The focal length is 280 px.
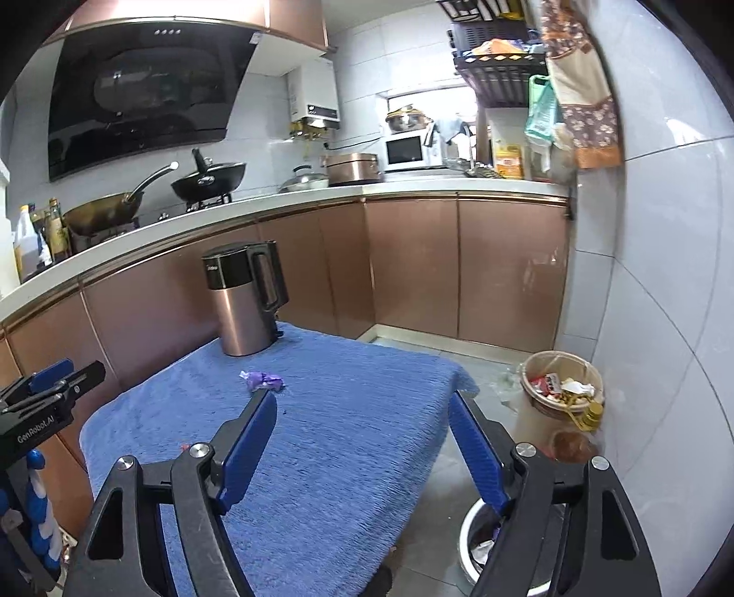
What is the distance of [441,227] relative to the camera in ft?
3.60

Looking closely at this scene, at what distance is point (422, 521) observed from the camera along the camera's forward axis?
0.61m

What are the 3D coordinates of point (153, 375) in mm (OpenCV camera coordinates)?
(-558, 151, 593)

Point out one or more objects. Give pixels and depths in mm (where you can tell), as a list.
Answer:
- white bin [482,547]: 412 mm
- beige bin [558,395]
- purple wrapper [263,380]: 473 mm
- amber jar [574,448]: 494 mm

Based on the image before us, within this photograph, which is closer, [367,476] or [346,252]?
[367,476]

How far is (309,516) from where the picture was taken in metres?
0.25

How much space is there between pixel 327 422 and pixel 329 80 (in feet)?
6.56

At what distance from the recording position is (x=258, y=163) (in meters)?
1.32

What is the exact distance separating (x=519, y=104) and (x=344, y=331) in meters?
1.54

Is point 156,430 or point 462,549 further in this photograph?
point 156,430

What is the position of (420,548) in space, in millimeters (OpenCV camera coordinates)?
(148, 584, 534)

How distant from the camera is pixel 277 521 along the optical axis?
247 millimetres

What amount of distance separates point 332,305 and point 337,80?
1678mm

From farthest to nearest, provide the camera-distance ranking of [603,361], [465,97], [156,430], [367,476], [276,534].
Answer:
1. [465,97]
2. [603,361]
3. [156,430]
4. [367,476]
5. [276,534]

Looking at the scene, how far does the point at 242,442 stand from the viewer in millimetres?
78

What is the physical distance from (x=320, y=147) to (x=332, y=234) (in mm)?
994

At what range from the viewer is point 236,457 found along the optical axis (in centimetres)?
7.2

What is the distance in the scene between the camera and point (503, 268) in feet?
3.35
